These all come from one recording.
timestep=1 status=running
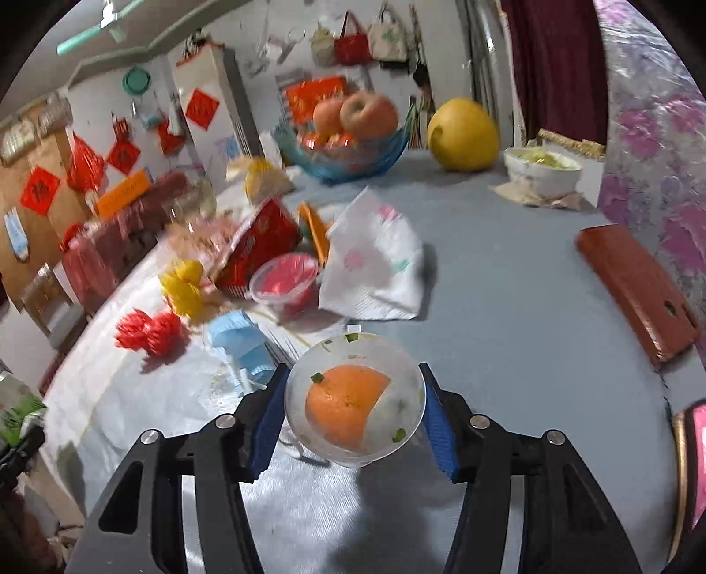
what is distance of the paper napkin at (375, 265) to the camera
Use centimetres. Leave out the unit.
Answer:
20.5
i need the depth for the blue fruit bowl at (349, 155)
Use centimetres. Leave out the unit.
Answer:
40.7
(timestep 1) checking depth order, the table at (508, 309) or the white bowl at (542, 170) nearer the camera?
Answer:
table
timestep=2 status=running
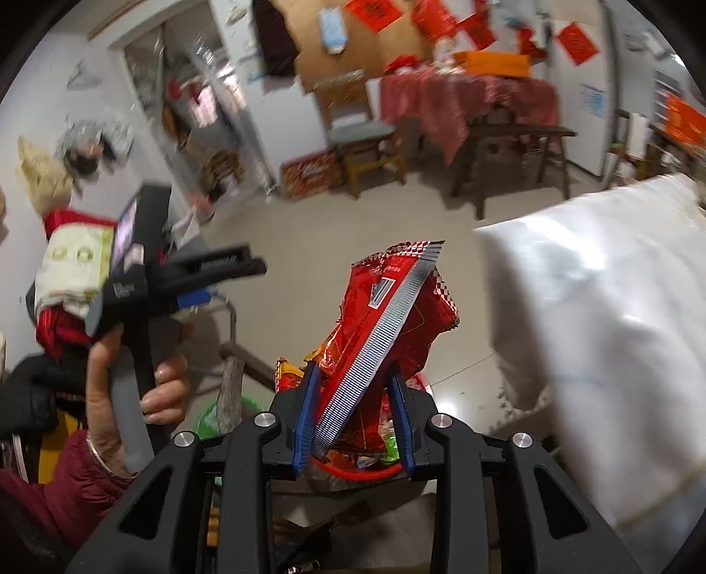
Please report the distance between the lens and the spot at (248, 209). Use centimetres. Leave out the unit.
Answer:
208.1
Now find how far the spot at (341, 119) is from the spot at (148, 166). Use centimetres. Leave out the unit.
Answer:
157.8
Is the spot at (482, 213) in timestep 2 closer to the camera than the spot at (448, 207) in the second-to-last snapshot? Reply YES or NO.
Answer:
NO
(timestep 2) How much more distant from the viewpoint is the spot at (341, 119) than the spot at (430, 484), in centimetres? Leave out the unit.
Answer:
103.8
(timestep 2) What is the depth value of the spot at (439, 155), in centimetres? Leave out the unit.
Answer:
207.3
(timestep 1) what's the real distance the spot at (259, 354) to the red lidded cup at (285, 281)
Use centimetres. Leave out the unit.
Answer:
6.7
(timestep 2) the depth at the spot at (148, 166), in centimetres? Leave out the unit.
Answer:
149.2
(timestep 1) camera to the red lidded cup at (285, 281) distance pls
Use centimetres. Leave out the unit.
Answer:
21.0
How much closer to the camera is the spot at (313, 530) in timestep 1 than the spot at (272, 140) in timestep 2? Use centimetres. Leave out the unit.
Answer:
157.9
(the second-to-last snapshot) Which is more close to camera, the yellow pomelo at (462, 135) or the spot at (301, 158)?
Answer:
yellow pomelo at (462, 135)
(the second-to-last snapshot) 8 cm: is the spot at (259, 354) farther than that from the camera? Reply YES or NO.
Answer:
YES
